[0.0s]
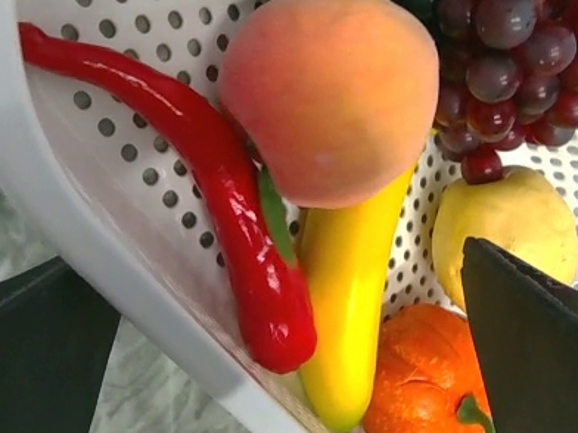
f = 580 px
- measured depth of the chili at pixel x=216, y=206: 194 millimeters
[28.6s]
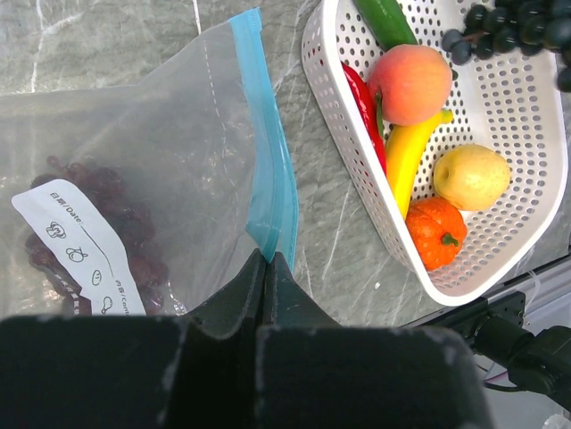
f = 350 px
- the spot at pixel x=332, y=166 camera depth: 365 millimeters
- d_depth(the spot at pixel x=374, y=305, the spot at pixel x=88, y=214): 187 millimeters
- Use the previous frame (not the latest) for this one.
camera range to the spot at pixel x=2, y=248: 188 millimeters
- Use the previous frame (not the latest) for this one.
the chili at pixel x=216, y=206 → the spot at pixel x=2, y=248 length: 68 millimeters
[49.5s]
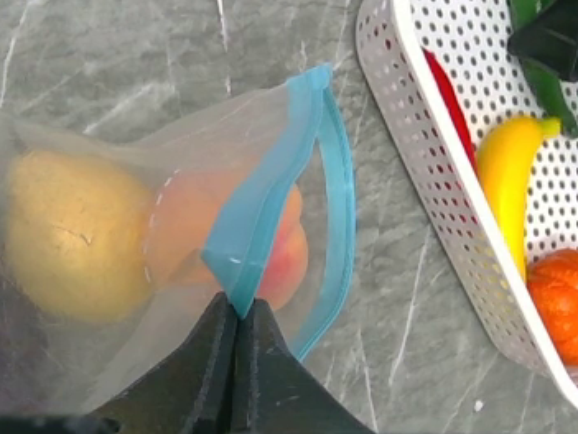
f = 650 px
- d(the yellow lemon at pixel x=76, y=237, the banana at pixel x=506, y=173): 289 millimeters
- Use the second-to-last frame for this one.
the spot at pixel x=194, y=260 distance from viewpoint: 324 millimeters
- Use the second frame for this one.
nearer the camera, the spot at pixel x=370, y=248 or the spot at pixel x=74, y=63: the spot at pixel x=74, y=63
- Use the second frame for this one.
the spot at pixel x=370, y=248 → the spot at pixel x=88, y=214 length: 294 millimeters
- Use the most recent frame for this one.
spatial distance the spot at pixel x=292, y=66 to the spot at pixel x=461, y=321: 218 millimeters
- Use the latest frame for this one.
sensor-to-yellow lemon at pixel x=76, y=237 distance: 276 millimeters
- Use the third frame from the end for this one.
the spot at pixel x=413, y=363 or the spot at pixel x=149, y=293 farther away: the spot at pixel x=413, y=363
